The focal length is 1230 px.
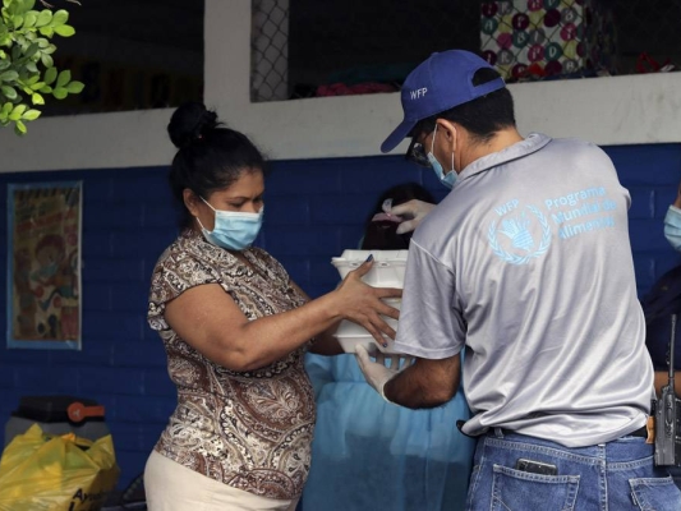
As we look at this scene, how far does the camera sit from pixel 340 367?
4.54 metres

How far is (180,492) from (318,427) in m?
1.49

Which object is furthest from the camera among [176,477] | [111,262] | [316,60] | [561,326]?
[316,60]

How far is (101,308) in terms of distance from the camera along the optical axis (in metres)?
6.34

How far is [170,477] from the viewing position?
3.08 meters

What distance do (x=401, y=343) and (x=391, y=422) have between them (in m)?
1.77

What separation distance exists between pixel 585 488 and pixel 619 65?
380 cm

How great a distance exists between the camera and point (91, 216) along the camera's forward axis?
640cm

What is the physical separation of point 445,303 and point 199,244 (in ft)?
2.73

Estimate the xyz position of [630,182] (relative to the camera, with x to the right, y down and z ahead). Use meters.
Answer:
(1.16, -0.29, 4.90)

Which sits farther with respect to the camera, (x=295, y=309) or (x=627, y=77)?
(x=627, y=77)

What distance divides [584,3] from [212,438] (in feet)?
9.98

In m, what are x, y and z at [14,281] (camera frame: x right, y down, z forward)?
(-1.77, 0.14, 6.66)

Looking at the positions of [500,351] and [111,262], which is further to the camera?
[111,262]

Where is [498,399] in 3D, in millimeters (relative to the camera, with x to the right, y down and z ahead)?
(339, 308, 2630)

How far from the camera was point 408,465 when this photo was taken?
14.3 ft

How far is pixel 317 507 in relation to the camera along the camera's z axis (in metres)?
4.56

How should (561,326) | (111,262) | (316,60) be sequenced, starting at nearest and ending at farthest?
(561,326) < (111,262) < (316,60)

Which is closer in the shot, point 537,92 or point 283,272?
point 283,272

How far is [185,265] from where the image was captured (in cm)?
312

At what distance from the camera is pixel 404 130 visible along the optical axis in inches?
111

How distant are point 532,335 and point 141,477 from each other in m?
2.86

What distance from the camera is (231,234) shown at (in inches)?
125
